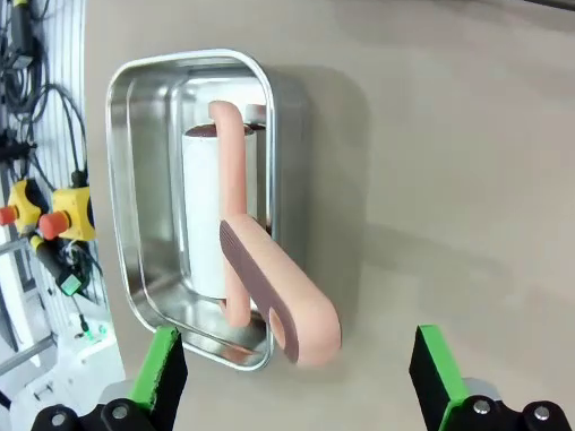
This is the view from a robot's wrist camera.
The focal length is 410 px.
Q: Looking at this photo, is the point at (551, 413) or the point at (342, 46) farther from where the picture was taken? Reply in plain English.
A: It would be the point at (342, 46).
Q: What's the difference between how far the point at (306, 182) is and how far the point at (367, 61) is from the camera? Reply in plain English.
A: About 36 millimetres.
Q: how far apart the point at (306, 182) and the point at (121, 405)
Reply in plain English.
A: roughly 177 millimetres
